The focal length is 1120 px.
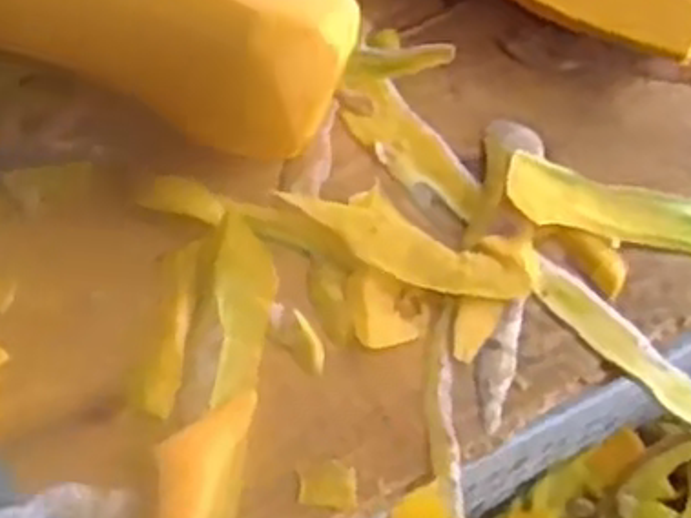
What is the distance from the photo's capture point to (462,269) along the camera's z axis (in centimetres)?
54.6

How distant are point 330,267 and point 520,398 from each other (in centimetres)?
10.1

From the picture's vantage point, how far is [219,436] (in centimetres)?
48.9

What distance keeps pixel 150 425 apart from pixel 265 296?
8.4 centimetres

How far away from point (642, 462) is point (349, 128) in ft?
1.055

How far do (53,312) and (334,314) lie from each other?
0.426 feet

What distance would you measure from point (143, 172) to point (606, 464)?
37.8 cm

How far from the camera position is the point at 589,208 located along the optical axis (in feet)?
1.889

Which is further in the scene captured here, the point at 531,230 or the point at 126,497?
the point at 531,230

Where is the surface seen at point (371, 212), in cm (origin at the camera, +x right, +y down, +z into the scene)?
(1.1, -2.3, 55.8)

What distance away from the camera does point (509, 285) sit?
0.548 m

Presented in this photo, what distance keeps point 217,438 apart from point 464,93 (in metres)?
0.244

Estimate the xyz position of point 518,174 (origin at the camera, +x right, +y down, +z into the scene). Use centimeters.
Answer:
(8.2, -4.2, 57.7)

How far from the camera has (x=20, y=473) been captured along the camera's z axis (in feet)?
1.500

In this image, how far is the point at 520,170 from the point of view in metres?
0.577

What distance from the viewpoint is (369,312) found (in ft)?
1.744

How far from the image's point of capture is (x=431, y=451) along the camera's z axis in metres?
0.508

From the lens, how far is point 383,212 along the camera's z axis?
1.837ft

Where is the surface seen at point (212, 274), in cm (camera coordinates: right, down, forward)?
(-6.3, 0.7, 52.9)

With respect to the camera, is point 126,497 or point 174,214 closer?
point 126,497
